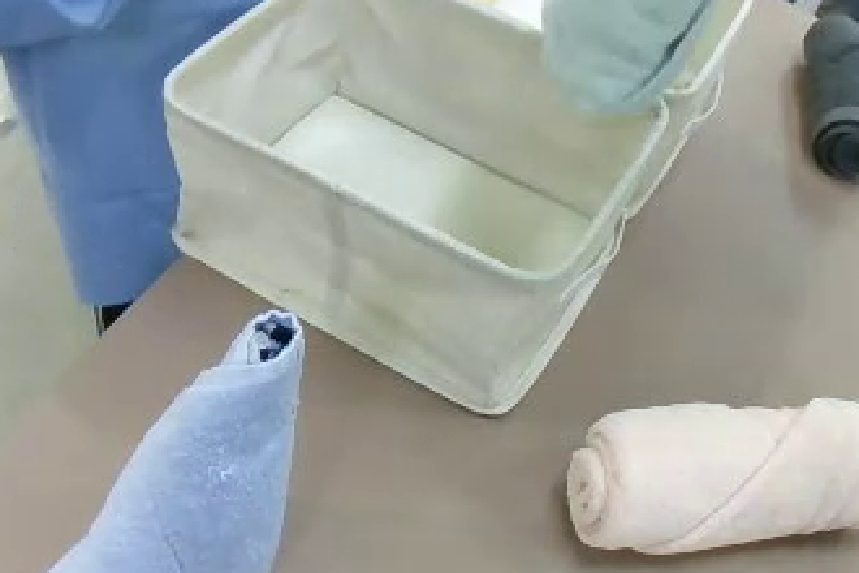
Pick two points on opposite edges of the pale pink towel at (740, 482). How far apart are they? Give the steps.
Actual span ≈ 8.3 cm
Edges: (732, 407), (746, 539)
Span in pixels = √((746 - 732)² + (539 - 407)²) = 133 px
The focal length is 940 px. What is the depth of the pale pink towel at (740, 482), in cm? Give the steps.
Depth = focal length · actual span / span in pixels = 940 · 8.3 / 133 = 58.7 cm
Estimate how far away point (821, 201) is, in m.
0.819
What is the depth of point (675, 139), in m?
0.715
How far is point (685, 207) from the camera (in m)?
0.771
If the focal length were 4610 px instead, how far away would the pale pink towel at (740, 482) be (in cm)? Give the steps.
Depth = focal length · actual span / span in pixels = 4610 · 8.3 / 133 = 287.7 cm
